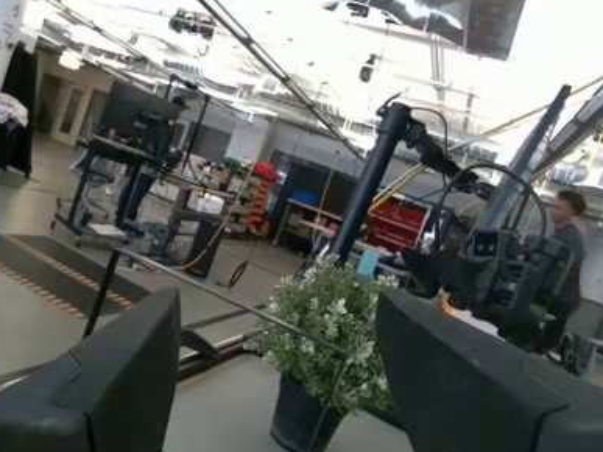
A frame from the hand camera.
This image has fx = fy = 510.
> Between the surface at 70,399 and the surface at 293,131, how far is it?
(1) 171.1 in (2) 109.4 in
(1) 171.1 in
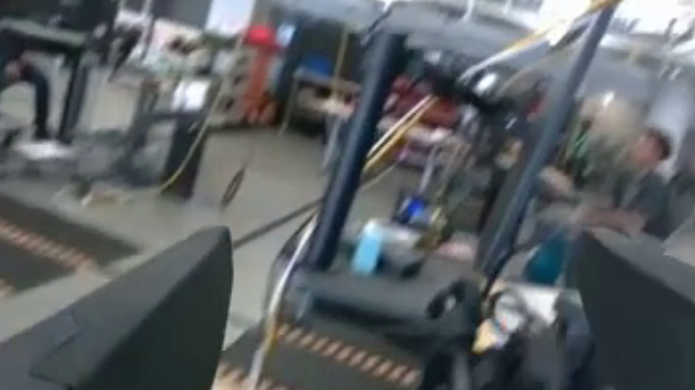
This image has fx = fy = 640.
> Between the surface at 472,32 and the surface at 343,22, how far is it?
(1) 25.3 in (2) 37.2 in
(2) 37.2 in
